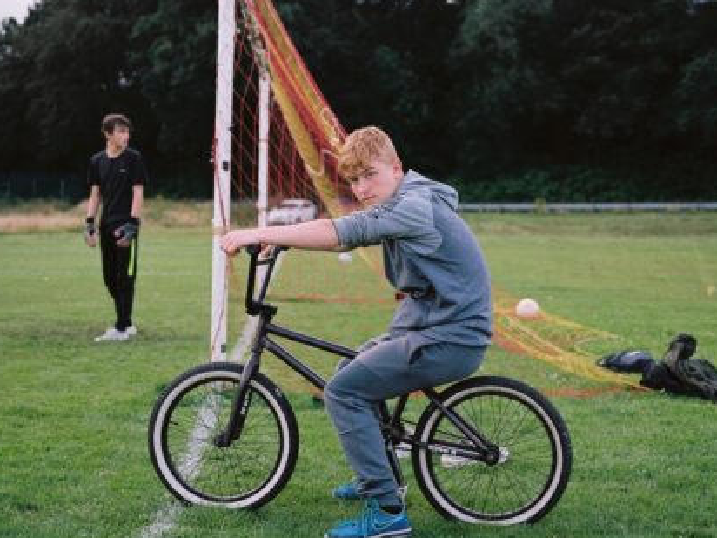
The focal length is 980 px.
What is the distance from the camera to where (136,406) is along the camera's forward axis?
22.8 feet

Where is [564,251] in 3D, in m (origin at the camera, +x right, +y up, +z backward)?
(5.24, 0.44, -24.78)

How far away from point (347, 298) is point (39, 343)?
17.5 ft

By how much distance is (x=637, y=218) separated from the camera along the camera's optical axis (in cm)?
3783

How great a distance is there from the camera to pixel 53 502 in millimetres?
4852

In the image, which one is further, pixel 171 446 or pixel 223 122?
pixel 223 122

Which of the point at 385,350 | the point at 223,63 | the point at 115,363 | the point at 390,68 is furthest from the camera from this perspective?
the point at 390,68

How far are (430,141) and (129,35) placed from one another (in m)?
18.9

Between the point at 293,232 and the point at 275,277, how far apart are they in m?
13.5

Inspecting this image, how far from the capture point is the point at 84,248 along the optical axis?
2571 centimetres

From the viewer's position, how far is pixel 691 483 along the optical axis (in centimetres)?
524

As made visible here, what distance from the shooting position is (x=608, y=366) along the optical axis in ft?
27.6

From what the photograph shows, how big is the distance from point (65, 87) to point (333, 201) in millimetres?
50183

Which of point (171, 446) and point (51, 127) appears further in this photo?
point (51, 127)

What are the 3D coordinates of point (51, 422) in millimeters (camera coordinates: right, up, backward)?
(-2030, -1012, -6507)

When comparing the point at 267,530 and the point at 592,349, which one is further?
the point at 592,349

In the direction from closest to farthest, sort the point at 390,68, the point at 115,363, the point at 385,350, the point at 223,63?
the point at 385,350, the point at 223,63, the point at 115,363, the point at 390,68

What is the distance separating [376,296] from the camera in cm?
1474

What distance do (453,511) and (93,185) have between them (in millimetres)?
6334

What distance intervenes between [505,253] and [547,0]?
3752 centimetres

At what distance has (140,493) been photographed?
500cm

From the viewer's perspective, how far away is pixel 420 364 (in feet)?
14.2

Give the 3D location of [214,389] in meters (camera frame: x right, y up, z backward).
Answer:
(-0.71, -0.59, -4.86)
